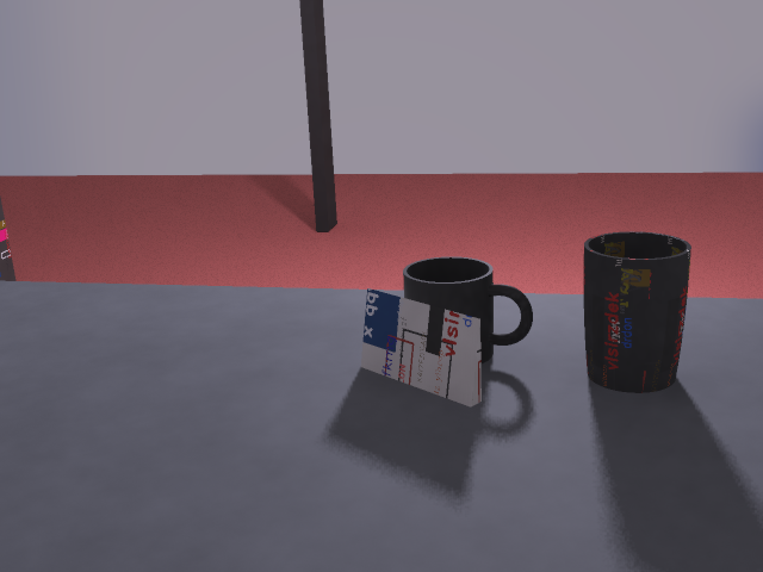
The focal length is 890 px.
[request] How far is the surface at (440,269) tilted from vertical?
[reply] 0°.
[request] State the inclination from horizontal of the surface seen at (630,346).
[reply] 86°.
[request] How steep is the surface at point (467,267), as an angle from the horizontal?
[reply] 90°.
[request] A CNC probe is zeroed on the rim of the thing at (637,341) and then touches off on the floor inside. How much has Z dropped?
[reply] 0.105 m.
